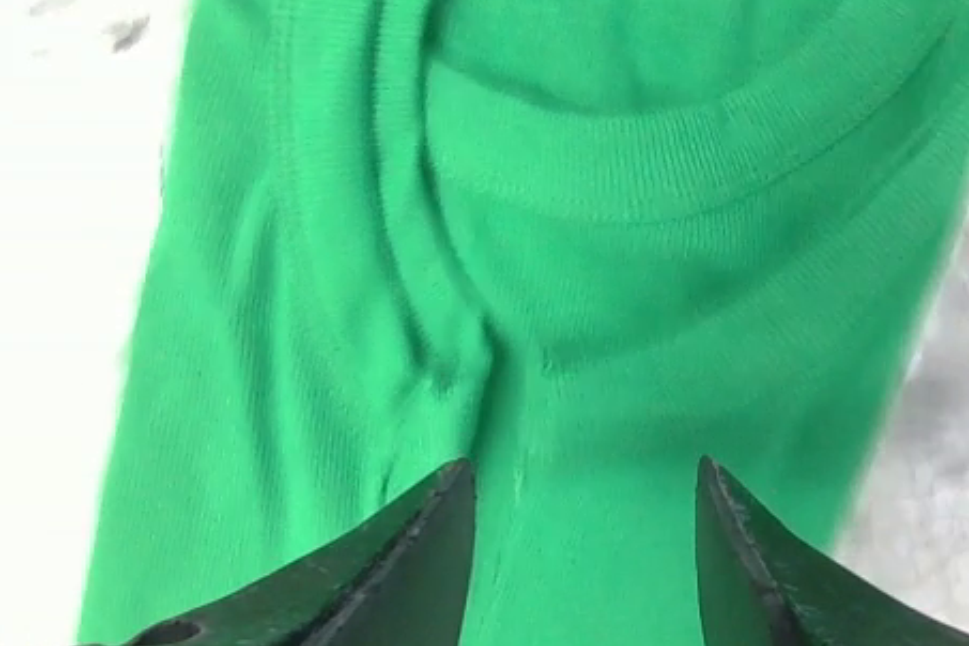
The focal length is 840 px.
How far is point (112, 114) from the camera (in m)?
0.206
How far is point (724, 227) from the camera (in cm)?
19.9
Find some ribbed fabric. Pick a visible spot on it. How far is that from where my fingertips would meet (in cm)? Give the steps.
Where the fingertips would meet: pixel (581, 485), depth: about 14.9 cm
Ribbed fabric: pixel (567, 172), depth: about 19.6 cm
Ahead = object depth - fingertip depth = 19.6 - 14.9 = 4.7 cm
Right of the fingertips: about -0.5 cm
Down from the fingertips: about -6.7 cm
Straight-line distance = sqrt(ahead^2 + right^2 + down^2) = sqrt(4.7^2 + (-0.5)^2 + (-6.7)^2) = 8.2 cm
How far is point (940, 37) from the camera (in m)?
0.194
